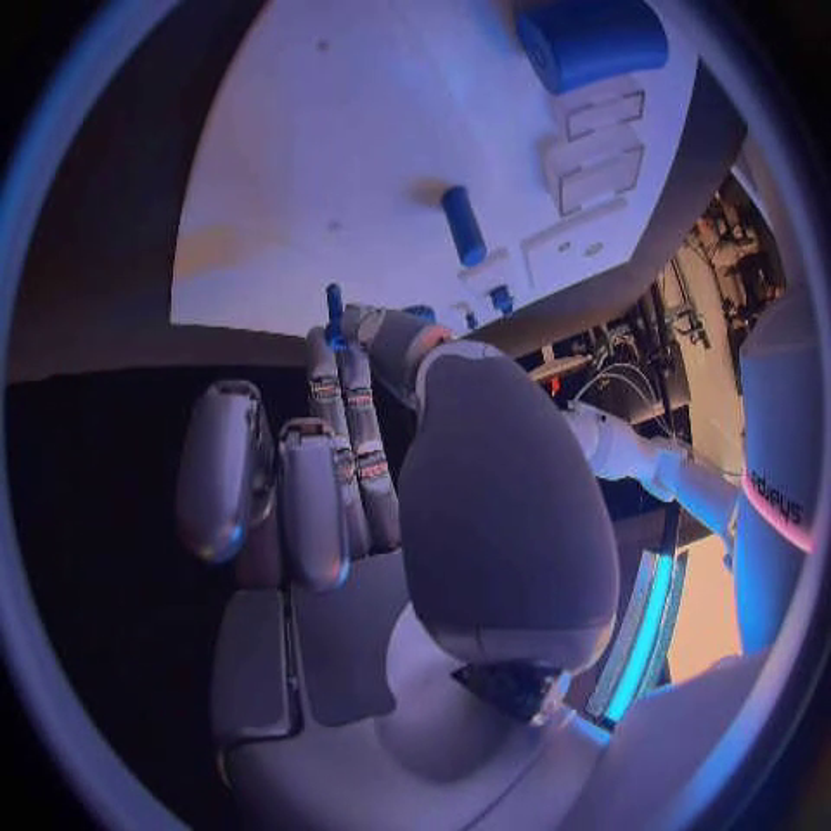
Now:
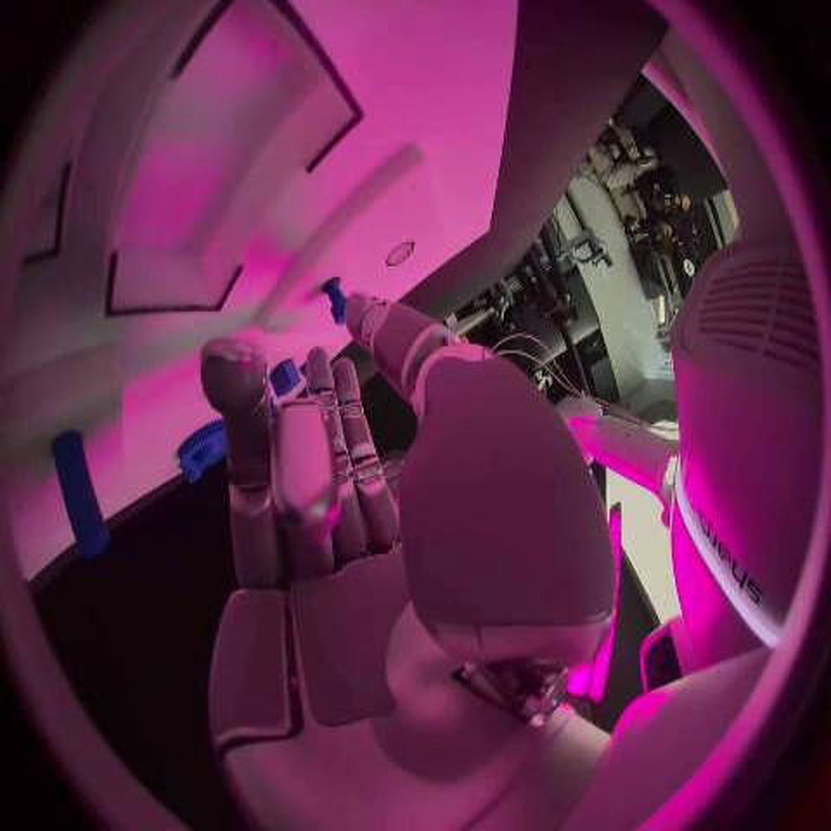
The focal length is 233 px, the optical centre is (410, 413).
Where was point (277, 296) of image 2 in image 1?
[545, 235]
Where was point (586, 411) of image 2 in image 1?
[671, 450]
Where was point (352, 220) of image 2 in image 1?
[593, 217]
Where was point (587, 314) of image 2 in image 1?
[683, 386]
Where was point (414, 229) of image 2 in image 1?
[603, 238]
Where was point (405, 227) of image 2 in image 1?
[602, 235]
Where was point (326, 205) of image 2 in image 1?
[590, 204]
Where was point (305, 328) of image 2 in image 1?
[530, 268]
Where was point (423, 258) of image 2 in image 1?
[593, 262]
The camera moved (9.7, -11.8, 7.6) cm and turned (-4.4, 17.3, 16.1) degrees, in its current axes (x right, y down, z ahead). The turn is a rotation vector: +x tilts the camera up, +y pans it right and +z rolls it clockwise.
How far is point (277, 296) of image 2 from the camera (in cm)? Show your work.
Match in image 1: (545, 235)
Lens distortion: too large to triangulate
Depth ≈ 10.5 cm
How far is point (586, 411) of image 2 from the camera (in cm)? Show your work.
Match in image 1: (671, 450)
Lens distortion: too large to triangulate
Depth ≈ 42.2 cm
